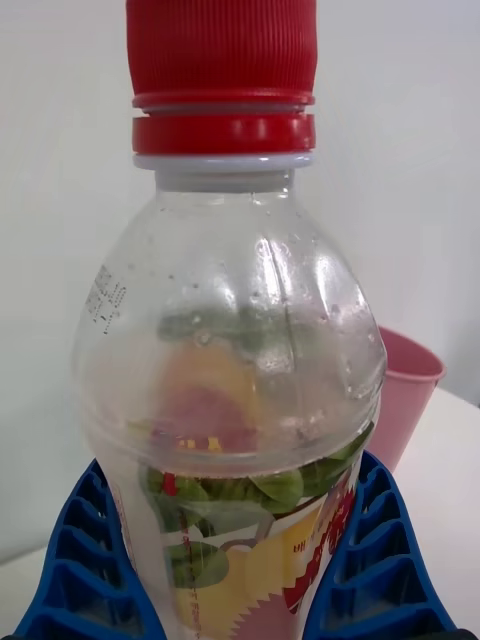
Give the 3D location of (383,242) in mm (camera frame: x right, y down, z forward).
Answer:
(200, -110, 541)

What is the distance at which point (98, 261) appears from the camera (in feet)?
0.96

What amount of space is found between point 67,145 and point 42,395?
0.608ft

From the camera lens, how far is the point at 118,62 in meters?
0.25

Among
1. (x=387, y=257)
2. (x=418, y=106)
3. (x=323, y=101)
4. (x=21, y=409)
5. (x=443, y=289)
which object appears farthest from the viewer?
(x=443, y=289)

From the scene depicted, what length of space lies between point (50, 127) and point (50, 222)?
0.06 metres

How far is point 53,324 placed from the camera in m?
0.29

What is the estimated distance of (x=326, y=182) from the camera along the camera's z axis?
41.8 centimetres

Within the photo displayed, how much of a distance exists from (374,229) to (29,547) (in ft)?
1.70

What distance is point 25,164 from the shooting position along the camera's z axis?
240 mm

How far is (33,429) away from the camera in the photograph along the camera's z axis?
313 millimetres

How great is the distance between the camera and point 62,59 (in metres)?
0.23

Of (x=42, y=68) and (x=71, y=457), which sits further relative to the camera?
(x=71, y=457)

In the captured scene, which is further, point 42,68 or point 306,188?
point 306,188

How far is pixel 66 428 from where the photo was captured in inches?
13.10

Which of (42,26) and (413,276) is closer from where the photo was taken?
(42,26)

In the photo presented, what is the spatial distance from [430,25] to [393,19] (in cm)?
7.2

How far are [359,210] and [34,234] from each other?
364 millimetres

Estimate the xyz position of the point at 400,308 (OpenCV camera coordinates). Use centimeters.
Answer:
(27.2, -2.3, 65.9)

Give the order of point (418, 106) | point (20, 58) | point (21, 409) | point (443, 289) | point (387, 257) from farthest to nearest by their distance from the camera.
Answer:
1. point (443, 289)
2. point (387, 257)
3. point (418, 106)
4. point (21, 409)
5. point (20, 58)

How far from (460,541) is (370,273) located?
366 millimetres

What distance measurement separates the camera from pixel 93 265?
0.29m

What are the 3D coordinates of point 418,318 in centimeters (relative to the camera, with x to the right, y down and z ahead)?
(33.4, -0.7, 72.7)
